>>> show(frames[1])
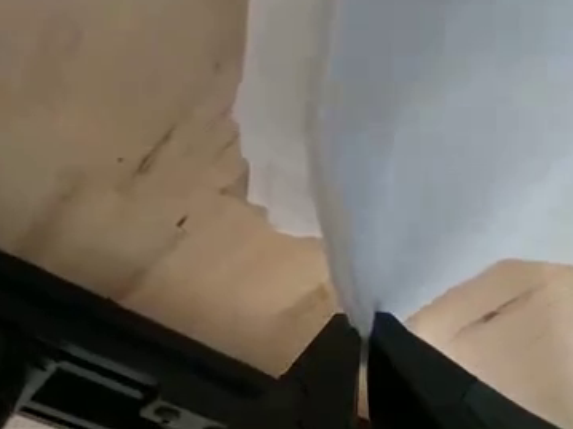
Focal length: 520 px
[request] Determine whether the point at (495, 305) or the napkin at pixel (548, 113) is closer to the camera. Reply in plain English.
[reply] That would be the napkin at pixel (548, 113).
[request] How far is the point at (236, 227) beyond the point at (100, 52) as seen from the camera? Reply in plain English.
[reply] By about 3.3cm.
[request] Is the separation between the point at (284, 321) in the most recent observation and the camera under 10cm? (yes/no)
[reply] No.
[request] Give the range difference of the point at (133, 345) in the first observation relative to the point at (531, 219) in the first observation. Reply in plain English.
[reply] It's 3.8cm farther away.
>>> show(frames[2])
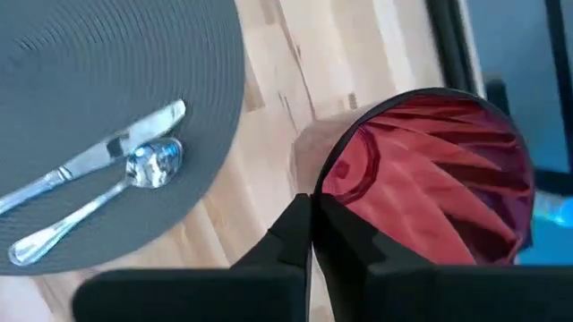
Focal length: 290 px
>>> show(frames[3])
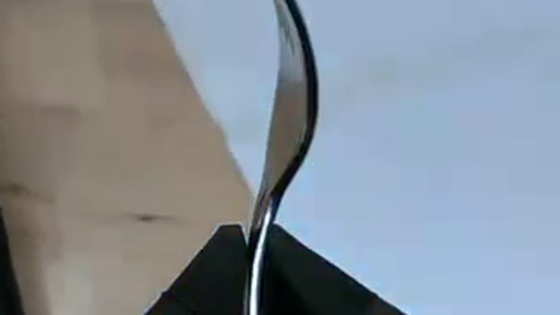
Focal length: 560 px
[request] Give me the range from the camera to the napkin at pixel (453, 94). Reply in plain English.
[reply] Maybe 19.2cm.
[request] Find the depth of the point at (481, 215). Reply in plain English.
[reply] I'd estimate 20.7cm.
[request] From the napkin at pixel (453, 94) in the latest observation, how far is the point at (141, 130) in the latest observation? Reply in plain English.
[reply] About 11.7cm, straight-line.
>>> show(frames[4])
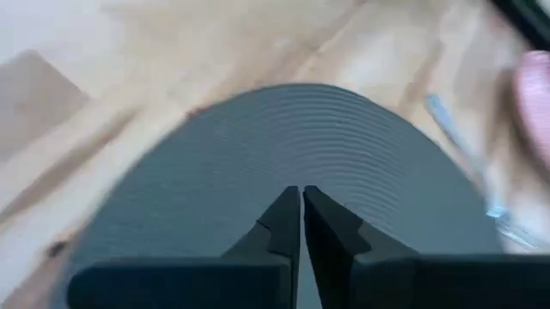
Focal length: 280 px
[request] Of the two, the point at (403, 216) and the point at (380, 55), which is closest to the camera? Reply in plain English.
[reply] The point at (403, 216) is closest.
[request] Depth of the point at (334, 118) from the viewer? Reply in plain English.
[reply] Estimated at 22.1cm.
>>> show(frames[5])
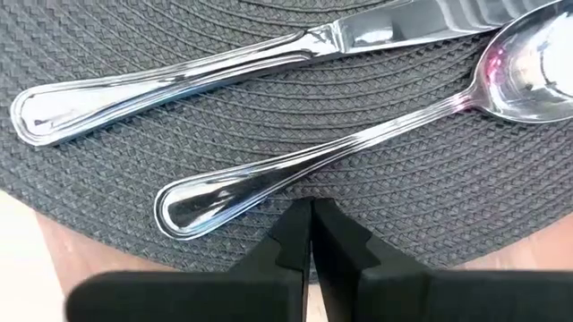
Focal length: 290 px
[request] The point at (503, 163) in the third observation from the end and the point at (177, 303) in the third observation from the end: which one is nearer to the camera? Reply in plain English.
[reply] The point at (177, 303) in the third observation from the end sits closer.
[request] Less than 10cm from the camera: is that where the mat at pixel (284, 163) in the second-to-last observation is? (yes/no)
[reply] No.
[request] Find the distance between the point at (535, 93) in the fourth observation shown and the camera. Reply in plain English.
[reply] 34.1cm or so.
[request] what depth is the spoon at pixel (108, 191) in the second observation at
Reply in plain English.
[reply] It's about 25.4cm away.
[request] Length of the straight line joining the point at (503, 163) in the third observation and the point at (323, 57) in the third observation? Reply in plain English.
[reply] Around 6.8cm.
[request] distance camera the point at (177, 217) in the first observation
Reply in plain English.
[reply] About 15.1cm.
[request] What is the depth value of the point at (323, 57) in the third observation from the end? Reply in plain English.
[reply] 19.6cm.
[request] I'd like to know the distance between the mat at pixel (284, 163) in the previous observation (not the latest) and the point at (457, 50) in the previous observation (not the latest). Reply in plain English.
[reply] 27.2cm
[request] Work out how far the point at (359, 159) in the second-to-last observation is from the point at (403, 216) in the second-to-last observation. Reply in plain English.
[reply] I get 5.9cm.
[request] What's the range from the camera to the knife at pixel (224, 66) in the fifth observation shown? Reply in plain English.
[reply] I'd estimate 9.7cm.
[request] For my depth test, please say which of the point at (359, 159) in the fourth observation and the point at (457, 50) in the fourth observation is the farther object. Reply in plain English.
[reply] Looks like the point at (457, 50) in the fourth observation.
